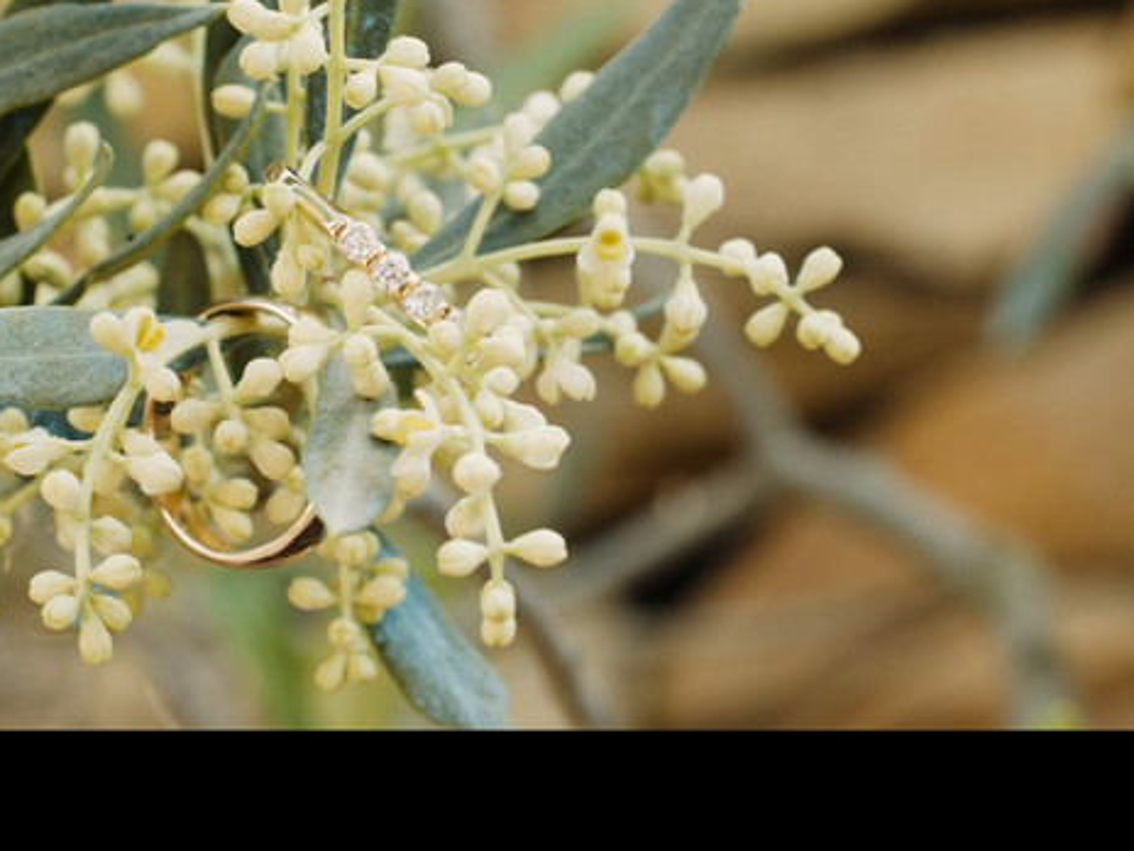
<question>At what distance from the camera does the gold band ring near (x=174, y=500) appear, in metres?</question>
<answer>0.171 m</answer>
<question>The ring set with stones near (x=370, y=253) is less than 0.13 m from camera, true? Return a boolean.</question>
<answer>False</answer>
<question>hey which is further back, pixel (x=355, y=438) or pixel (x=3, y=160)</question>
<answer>Pixel (x=3, y=160)</answer>
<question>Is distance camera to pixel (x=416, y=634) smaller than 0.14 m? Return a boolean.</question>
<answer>False</answer>
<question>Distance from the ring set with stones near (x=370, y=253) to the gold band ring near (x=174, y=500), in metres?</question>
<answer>0.026 m</answer>
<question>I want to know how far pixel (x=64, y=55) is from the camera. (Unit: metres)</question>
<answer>0.174 m</answer>
